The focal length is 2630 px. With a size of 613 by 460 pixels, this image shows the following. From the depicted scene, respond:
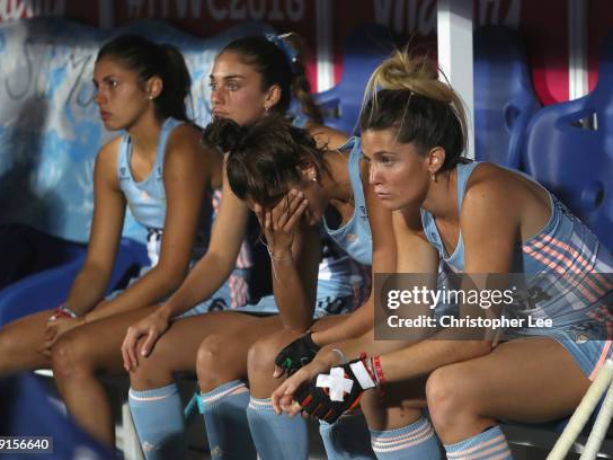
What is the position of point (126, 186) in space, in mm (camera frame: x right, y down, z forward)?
(-585, -141, 8572)

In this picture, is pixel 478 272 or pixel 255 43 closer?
pixel 478 272

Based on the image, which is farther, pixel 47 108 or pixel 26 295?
pixel 47 108

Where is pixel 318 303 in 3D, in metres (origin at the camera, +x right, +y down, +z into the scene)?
(0.03, 0.21, 7.61)

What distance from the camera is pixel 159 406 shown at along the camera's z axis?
731cm

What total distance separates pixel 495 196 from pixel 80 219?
16.5 ft

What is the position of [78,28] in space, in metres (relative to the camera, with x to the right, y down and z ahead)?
(-0.98, -0.87, 11.37)

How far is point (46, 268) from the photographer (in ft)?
34.6

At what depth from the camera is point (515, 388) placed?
5.83 metres

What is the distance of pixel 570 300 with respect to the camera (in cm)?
622

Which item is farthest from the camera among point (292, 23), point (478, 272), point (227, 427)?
point (292, 23)

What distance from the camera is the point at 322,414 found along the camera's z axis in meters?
5.98

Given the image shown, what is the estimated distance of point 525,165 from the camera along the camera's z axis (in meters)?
8.34

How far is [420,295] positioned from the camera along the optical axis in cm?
646

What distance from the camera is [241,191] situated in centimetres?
659

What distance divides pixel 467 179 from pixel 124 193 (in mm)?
2868

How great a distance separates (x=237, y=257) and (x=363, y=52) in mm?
1744

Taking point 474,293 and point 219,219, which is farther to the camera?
point 219,219

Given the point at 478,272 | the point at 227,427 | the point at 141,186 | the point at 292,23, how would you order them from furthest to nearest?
the point at 292,23 → the point at 141,186 → the point at 227,427 → the point at 478,272

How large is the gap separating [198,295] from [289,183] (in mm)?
1120

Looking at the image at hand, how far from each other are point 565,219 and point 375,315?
0.66m

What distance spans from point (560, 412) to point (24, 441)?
3.01 meters

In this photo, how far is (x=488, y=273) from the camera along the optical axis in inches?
228
